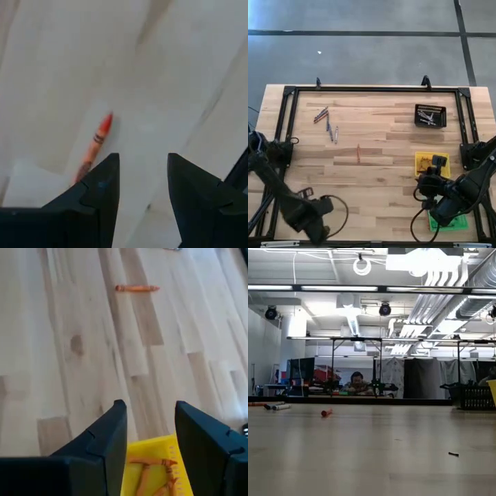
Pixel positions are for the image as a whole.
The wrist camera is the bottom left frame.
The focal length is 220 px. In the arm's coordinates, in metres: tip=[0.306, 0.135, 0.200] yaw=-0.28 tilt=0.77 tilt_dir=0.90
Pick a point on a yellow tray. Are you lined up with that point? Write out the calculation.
Yellow tray: pixel (149, 454)
Spot straight below the gripper: (86, 435)
Gap right in the picture ≈ 0.092 m
Gap up in the picture ≈ -0.024 m
Picture right, in the arm's axes = (cos(yaw), sin(yaw)) = (cos(-0.28), sin(-0.28)) = (0.961, -0.276)
Picture up, in the arm's axes = (-sin(yaw), cos(yaw)) = (0.276, 0.961)
Move = gap right × picture right + gap up × picture up = 0.092 × (0.961, -0.276) + (-0.024) × (0.276, 0.961) = (0.082, -0.048) m
Goal = tip + move = (0.306, 0.135) + (0.082, -0.048) = (0.388, 0.087) m
Distance to move = √(0.082² + (-0.048)²) = 0.095 m
Lined up (within 0.02 m)? 0.095 ≥ 0.02, so no
